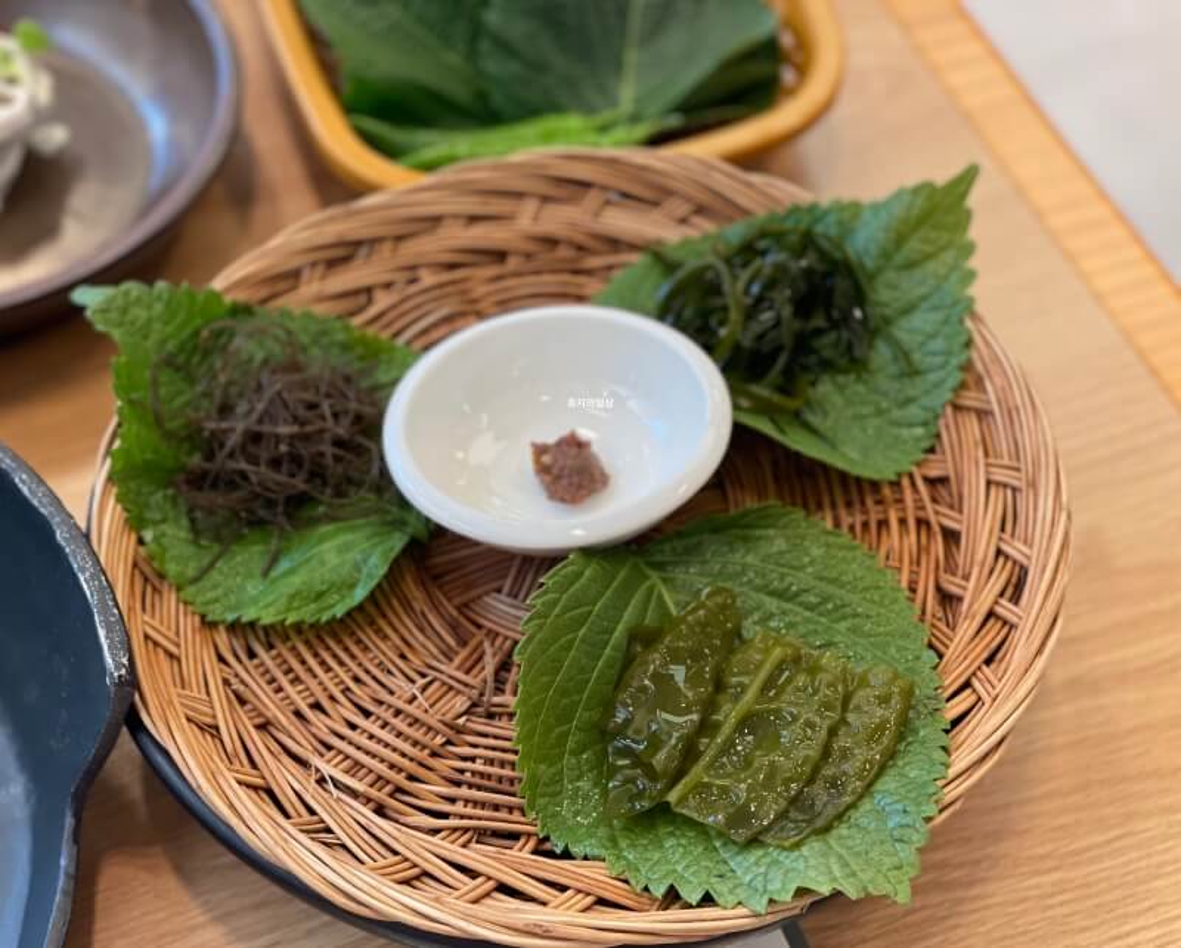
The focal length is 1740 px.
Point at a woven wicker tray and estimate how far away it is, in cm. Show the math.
Pixel: (446, 617)
Edge pixels: (173, 750), (1007, 359)
Span in pixels = √((1007 − 173)² + (750 − 359)²) = 921 px
True span ≈ 23.5 cm
Depth = focal length × true span / span in pixels = 1740 × 23.5 / 921 = 44.4 cm
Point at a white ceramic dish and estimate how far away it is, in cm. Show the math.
Pixel: (542, 403)
Edge pixels: (386, 448), (728, 403)
Span in pixels = √((728 − 386)² + (448 − 403)²) = 345 px
True span ≈ 9.6 cm
Depth = focal length × true span / span in pixels = 1740 × 9.6 / 345 = 48.4 cm
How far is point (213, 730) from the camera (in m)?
0.42
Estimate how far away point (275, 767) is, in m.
0.42
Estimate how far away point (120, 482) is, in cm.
45.3
